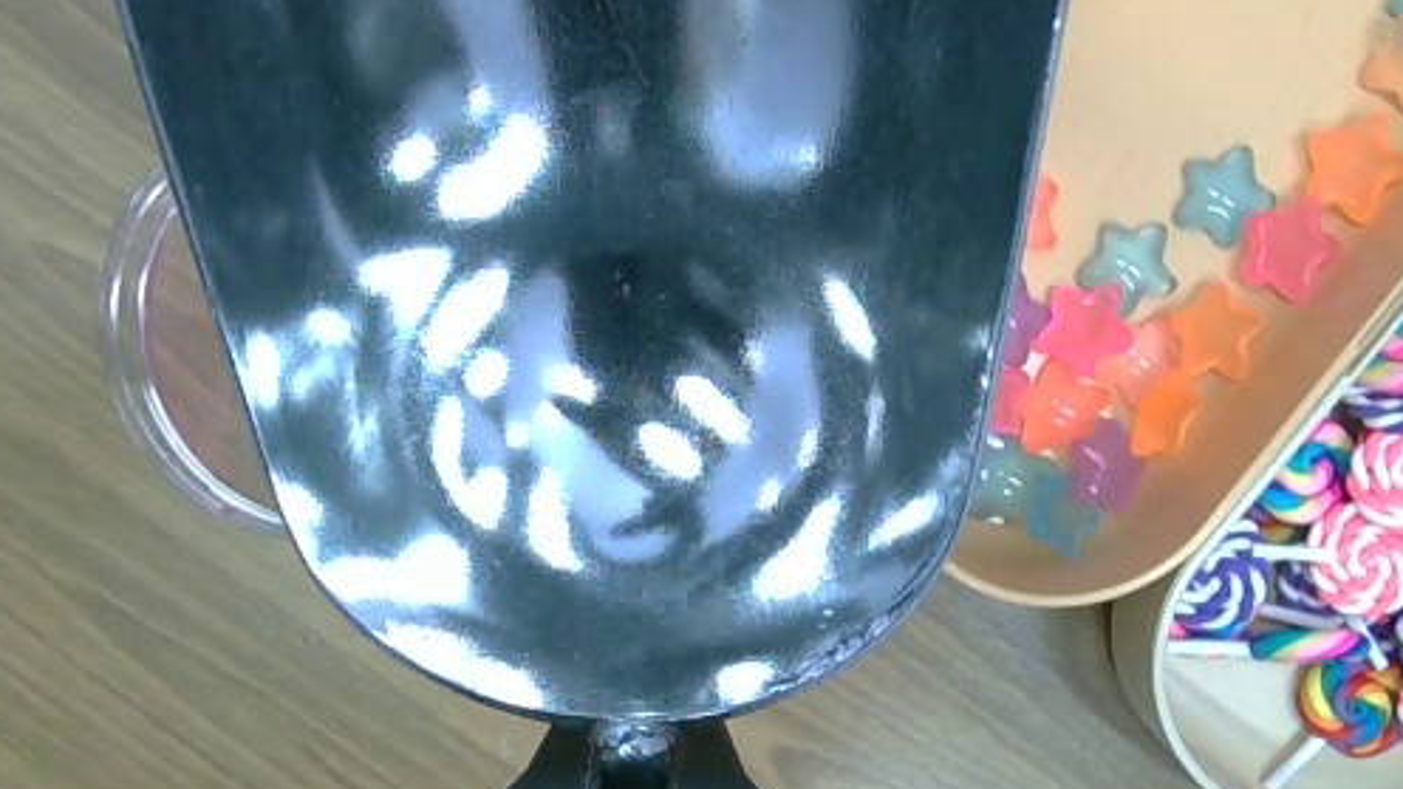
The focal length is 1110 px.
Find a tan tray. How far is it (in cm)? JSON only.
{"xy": [1200, 55], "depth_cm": 24.2}
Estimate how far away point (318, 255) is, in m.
0.082
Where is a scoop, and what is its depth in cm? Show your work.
Position in the image: (603, 202)
Opposite edges: (213, 299), (1005, 299)
Size in the image = 1005 - 213 = 792 px
Actual size: about 6.0 cm
Distance from the camera = focal length * actual size / size in the image = 1110 * 6.0 / 792 = 8.4 cm
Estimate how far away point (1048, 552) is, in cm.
25.3
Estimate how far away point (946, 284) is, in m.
0.087
